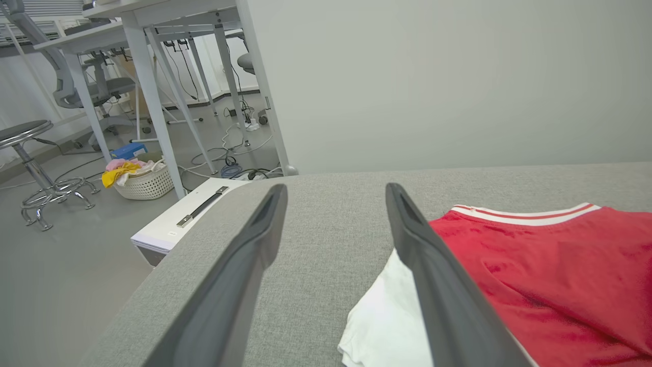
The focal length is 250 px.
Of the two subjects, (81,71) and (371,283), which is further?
(81,71)

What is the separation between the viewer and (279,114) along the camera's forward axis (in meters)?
0.675

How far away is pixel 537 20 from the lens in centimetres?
44.0

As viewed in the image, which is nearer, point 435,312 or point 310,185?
point 435,312

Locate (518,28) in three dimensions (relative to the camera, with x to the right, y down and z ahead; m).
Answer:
(0.369, -0.280, 0.454)

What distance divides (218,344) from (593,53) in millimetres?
719

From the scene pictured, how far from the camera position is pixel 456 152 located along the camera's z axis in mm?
617

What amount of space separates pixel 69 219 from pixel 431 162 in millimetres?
1683

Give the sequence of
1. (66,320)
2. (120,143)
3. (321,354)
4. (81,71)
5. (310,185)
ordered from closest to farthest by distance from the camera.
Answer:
(321,354) < (310,185) < (66,320) < (81,71) < (120,143)

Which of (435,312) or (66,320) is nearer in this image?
(435,312)

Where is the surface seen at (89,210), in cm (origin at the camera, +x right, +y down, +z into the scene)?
(-122.6, 18.4, 124.9)

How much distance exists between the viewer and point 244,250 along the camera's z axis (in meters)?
0.071

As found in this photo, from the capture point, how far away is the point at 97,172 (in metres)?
1.703

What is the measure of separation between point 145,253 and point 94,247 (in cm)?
47.9

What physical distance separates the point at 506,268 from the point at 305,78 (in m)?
0.542

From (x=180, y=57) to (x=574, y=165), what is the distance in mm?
2988

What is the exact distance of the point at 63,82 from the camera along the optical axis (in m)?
1.804

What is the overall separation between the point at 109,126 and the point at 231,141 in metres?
1.489

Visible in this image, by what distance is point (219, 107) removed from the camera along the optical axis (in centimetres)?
276.0

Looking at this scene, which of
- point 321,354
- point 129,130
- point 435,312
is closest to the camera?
point 435,312

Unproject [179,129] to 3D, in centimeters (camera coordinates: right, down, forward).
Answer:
(-135.9, -43.0, 229.7)

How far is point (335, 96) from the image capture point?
0.611m

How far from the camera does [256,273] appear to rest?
0.239 ft
